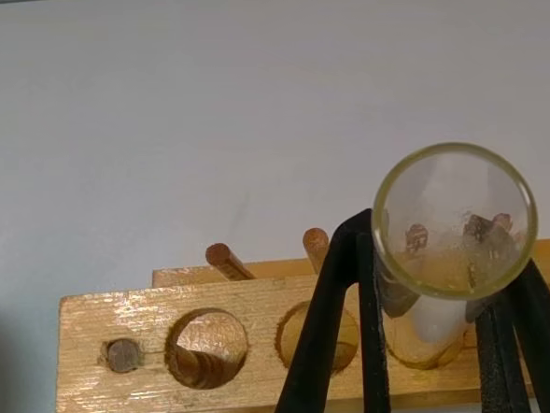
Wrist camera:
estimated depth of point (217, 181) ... 288 mm.
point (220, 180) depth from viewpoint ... 288 mm.
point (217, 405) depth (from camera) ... 160 mm.
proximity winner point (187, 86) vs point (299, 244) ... Point (299, 244).
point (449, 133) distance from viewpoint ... 275 mm.
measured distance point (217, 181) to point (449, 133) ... 110 mm.
